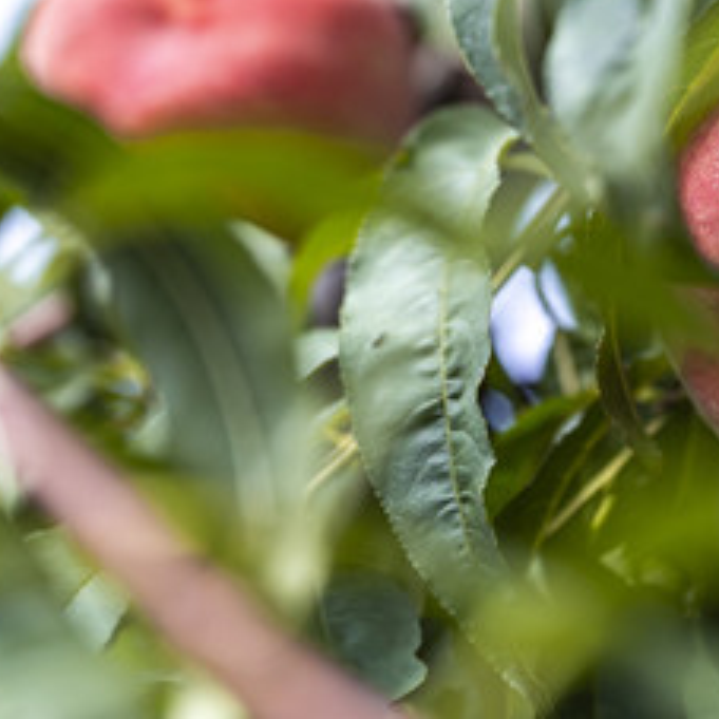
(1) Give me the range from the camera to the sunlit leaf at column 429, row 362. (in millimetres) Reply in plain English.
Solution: The distance between the lens and the sunlit leaf at column 429, row 362 is 476 mm.
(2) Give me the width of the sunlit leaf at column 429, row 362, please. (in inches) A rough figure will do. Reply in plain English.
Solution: The span of the sunlit leaf at column 429, row 362 from edge to edge is 1 in.
